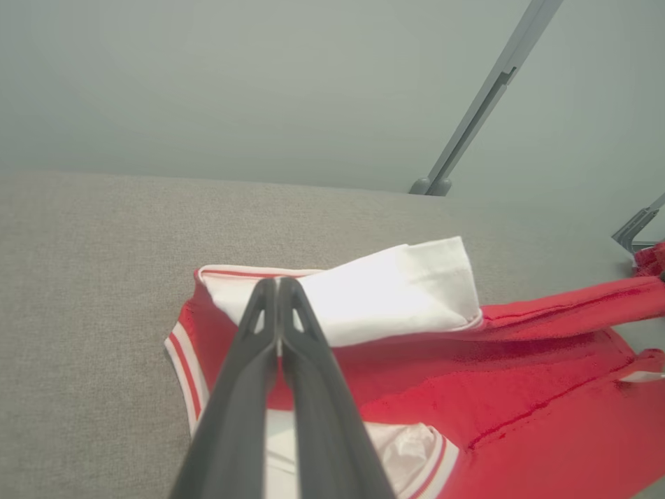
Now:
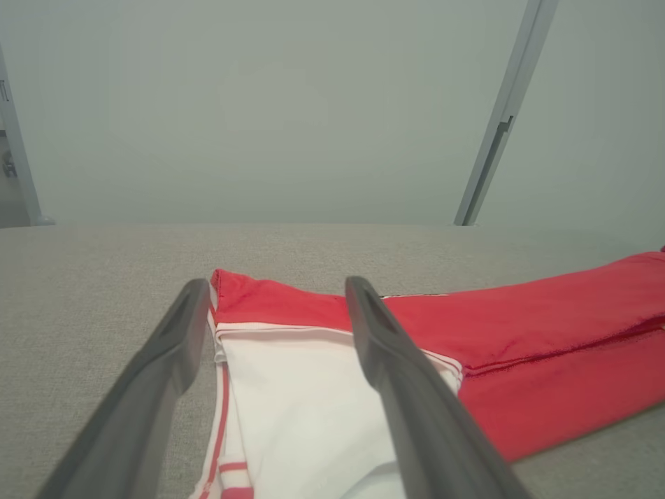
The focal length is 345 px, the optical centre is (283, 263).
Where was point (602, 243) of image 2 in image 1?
[579, 234]
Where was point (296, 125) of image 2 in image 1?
[275, 43]
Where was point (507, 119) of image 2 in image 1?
[509, 70]
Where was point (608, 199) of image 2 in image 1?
[573, 166]
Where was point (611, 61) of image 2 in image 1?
[625, 21]
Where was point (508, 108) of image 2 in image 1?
[512, 59]
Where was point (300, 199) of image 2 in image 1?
[270, 137]
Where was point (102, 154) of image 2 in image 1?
[11, 54]
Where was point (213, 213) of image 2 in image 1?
[164, 145]
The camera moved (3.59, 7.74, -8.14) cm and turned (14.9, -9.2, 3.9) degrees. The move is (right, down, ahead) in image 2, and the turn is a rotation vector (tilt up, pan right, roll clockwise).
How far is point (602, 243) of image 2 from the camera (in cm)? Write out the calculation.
Match in image 1: (579, 234)
Lens distortion: too large to triangulate
Estimated depth ~ 51.4 cm
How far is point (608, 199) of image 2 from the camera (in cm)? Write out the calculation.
Match in image 1: (573, 166)
Lens distortion: too large to triangulate
Estimated depth ~ 90.9 cm
